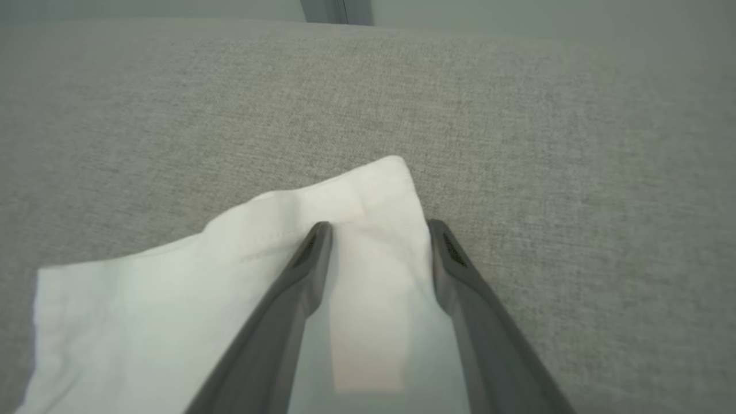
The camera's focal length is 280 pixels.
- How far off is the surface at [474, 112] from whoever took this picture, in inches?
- About 5.0in.
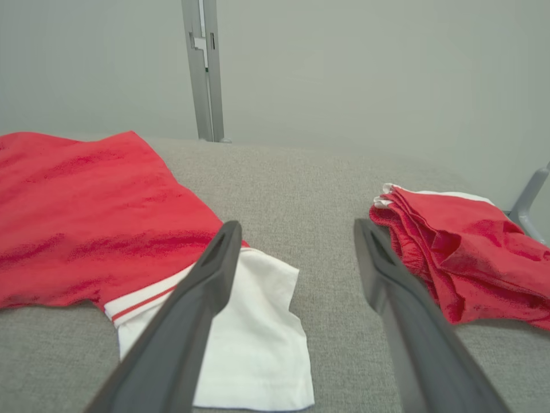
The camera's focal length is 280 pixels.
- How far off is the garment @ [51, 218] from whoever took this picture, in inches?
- About 10.3in.
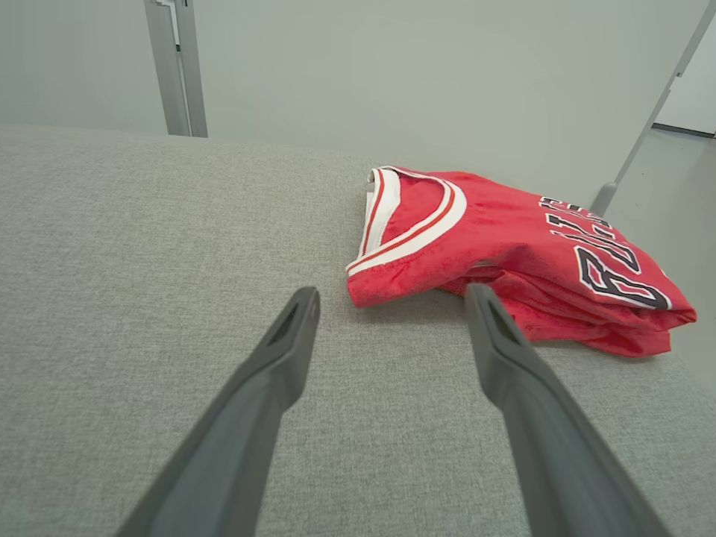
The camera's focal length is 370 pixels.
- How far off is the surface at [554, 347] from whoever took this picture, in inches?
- About 9.5in.
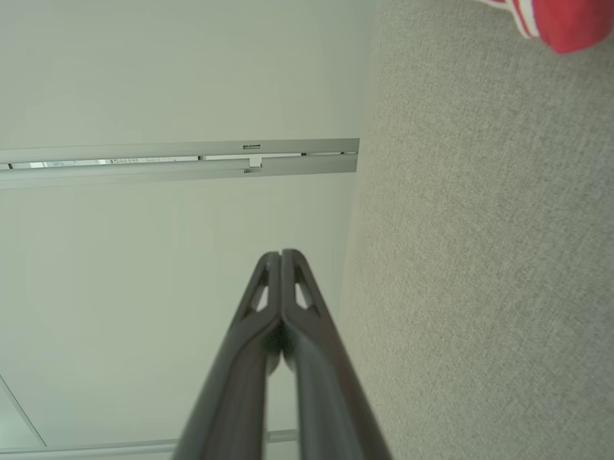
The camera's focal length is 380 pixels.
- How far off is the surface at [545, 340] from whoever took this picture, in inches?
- About 6.7in.
